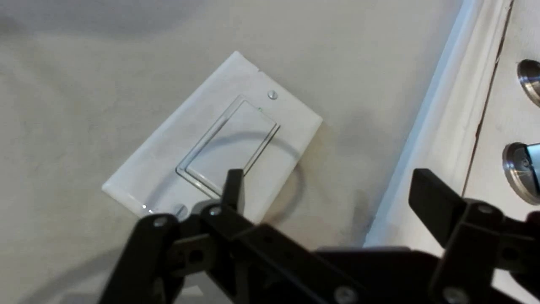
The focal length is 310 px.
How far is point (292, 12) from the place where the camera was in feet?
0.835

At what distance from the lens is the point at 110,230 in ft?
0.516

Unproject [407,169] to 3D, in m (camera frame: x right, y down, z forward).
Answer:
(0.101, 0.013, 0.231)

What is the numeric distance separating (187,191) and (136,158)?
34mm

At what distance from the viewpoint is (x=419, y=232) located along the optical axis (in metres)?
0.217

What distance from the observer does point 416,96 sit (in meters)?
0.279

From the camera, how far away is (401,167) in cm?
23.6

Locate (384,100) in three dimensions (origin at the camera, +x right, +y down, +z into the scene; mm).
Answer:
(94, -44, 261)

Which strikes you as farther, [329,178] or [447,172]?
[447,172]

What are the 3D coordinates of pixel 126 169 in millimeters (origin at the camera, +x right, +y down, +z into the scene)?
(-79, 9, 168)

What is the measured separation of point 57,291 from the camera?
0.142 m

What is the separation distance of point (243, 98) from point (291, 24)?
87mm

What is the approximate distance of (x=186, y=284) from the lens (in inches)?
6.41

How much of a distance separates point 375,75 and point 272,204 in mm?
153

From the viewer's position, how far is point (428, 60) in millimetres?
305

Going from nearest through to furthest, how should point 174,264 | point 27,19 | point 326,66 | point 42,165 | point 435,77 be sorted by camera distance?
1. point 174,264
2. point 42,165
3. point 27,19
4. point 326,66
5. point 435,77

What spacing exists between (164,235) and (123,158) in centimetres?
8.9

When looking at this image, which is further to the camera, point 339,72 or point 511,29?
point 511,29

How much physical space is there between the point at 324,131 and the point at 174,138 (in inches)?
4.17

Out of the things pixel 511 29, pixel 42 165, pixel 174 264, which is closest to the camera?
pixel 174 264

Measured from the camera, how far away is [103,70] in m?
0.183

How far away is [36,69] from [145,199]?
94mm

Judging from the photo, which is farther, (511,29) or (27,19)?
(511,29)
